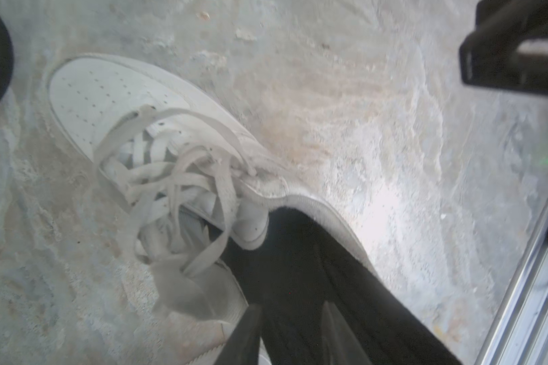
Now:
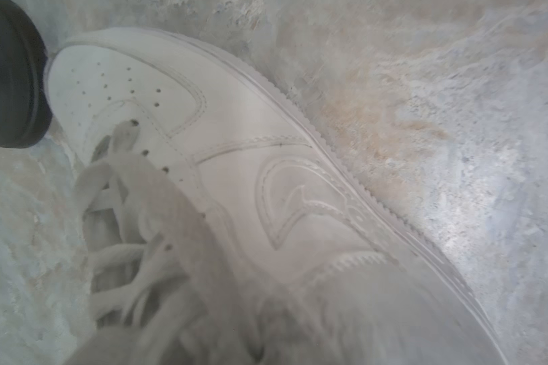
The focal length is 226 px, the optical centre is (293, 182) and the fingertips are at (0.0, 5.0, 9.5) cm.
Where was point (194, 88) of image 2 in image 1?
[188, 99]
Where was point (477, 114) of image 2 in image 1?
[342, 143]
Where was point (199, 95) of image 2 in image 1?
[192, 103]
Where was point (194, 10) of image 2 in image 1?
[175, 53]
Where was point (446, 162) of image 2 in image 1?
[329, 168]
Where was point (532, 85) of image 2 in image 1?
[364, 133]
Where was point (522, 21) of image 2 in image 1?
[358, 102]
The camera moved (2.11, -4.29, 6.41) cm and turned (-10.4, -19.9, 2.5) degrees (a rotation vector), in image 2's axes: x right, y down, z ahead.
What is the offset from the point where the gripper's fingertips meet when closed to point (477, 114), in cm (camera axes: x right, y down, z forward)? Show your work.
In image 1: (342, 143)
Lens distortion: small
With the camera's turn undone = (342, 143) rotated by (10.4, 19.9, -2.5) degrees = (438, 84)
Parallax in x = 438 - 477 = -39 px
Pixels from centre = 438 - 293 = 145 px
Depth = (focal length · move right - pixels from centre · move ahead) / parallax = (226 · 2.11 - 145 · 6.41) / (-39) = (476.86 - 929.45) / (-39) = -452.59 / (-39) = 11.6 cm
Right of the camera ≈ 9.5 cm
Down from the camera ≈ -3.3 cm
Offset = (right, down, depth) - fingertips = (9.5, -3.3, 11.6) - (0.0, 5.0, 9.5) = (9.5, -8.3, 2.1) cm
Between the fingers? no
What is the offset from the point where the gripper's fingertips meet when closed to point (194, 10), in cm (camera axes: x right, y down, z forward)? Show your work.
In image 1: (175, 53)
Lens distortion: small
With the camera's turn undone = (175, 53) rotated by (10.4, 19.9, -2.5) degrees = (249, 16)
Parallax in x = 249 - 194 = 55 px
Pixels from centre = 249 - 293 = -44 px
Depth = (focal length · move right - pixels from centre · move ahead) / parallax = (226 · 2.11 - (-44) · 6.41) / 55 = (476.86 - (-282.04)) / 55 = 758.9 / 55 = 13.8 cm
Right of the camera ≈ -6.0 cm
Down from the camera ≈ -9.9 cm
Offset = (right, down, depth) - fingertips = (-6.0, -9.9, 13.8) - (0.0, 5.0, 9.5) = (-6.0, -14.9, 4.3) cm
Between the fingers? no
